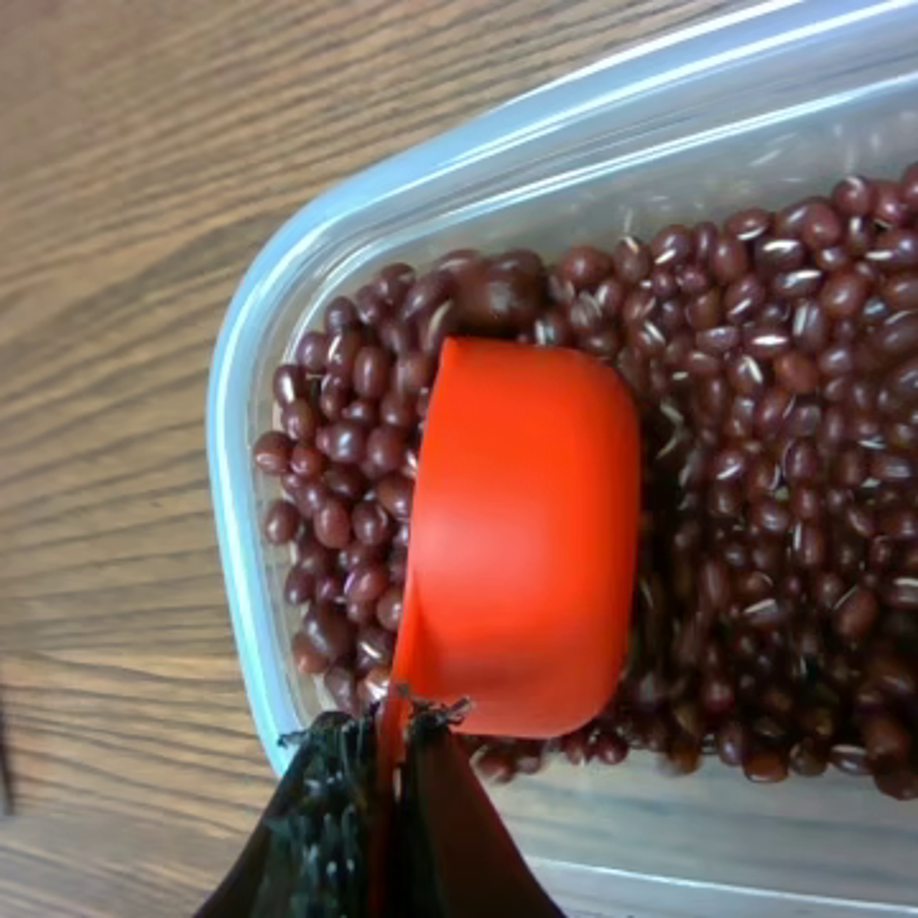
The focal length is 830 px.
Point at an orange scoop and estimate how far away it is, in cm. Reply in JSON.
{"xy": [513, 636], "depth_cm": 11.1}
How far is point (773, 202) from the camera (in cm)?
12.3
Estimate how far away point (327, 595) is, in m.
0.138
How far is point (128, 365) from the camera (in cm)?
24.4
